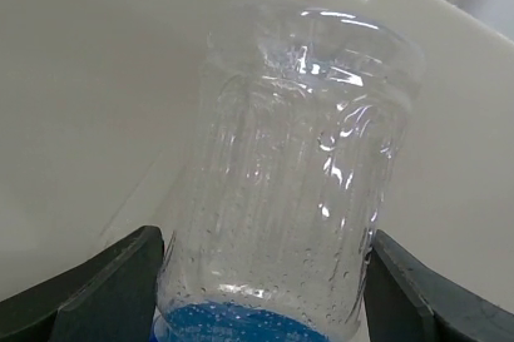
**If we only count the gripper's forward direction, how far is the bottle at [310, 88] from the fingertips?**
about 0.055 meters

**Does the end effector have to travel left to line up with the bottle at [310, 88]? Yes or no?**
no

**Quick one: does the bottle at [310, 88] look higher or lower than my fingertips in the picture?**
higher

